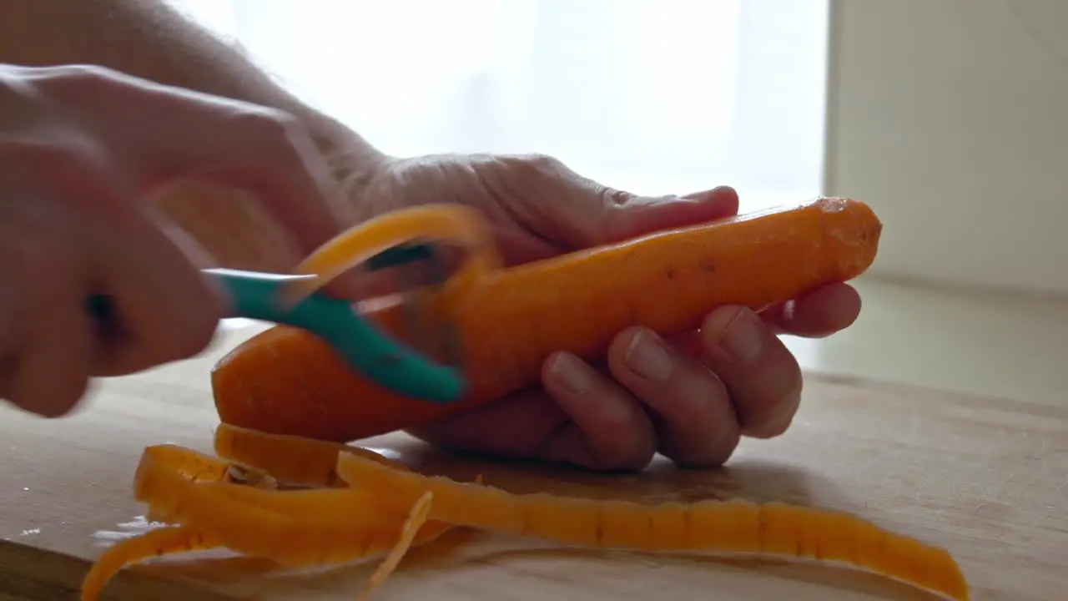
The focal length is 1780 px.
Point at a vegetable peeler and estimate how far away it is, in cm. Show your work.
Position in the image: (339, 326)
Edge pixels: (92, 297), (460, 375)
Span in the image = √((460 − 92)² + (375 − 297)²) = 376 px
True span ≈ 9.8 cm
Distance = focal length × true span ÷ span in the image = 1780 × 9.8 ÷ 376 = 46.4 cm
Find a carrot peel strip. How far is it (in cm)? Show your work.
Position in the image: (399, 234)
Edge pixels: (296, 269), (486, 224)
Span in the image = √((486 − 296)² + (269 − 224)²) = 195 px
True span ≈ 5.0 cm
Distance = focal length × true span ÷ span in the image = 1780 × 5.0 ÷ 195 = 45.6 cm
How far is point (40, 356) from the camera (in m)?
0.404
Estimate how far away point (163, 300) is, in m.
0.407
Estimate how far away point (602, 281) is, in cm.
51.1
